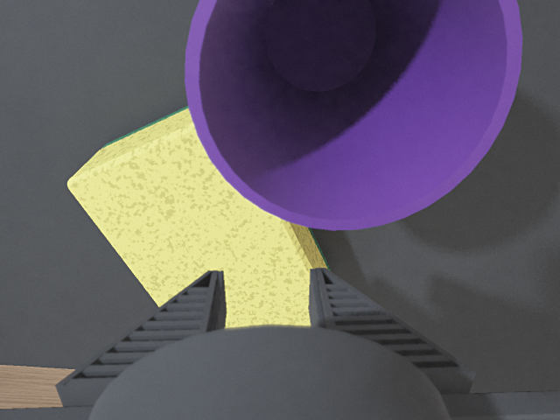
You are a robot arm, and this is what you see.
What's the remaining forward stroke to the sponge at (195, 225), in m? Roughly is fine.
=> 0.05 m.
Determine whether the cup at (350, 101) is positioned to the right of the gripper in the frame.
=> Yes
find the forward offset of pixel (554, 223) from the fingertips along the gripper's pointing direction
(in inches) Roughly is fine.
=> About 3 in, forward only.
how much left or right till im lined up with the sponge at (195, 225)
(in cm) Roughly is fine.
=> It's 3 cm left.
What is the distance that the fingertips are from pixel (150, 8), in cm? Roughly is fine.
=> I estimate 12 cm.
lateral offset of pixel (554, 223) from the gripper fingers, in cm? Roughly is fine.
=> For pixel (554, 223): 14 cm right.
